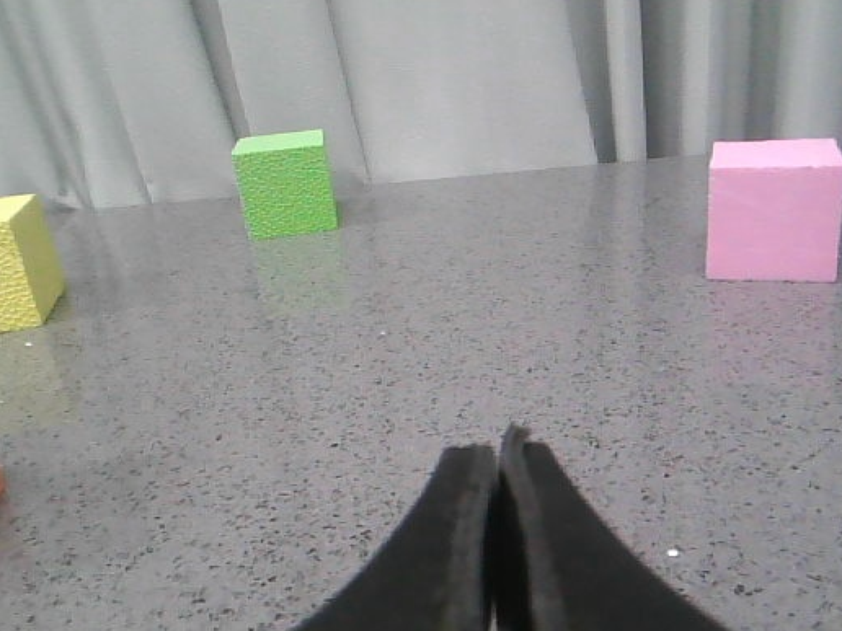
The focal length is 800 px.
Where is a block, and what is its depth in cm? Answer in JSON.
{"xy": [777, 191], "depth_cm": 39.1}
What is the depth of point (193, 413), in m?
0.334
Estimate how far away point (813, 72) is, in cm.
67.2
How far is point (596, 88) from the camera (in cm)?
68.4
